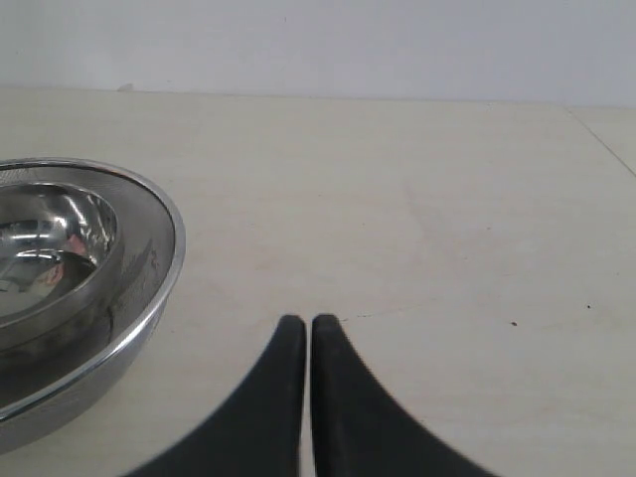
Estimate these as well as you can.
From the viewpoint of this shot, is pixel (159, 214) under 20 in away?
yes
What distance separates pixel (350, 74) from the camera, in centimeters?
63.2 cm
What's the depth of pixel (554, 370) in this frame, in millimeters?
300 mm
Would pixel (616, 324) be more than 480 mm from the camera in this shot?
no
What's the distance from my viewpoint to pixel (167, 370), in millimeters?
291 mm
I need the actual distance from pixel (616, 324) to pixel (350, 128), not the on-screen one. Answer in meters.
0.340 m
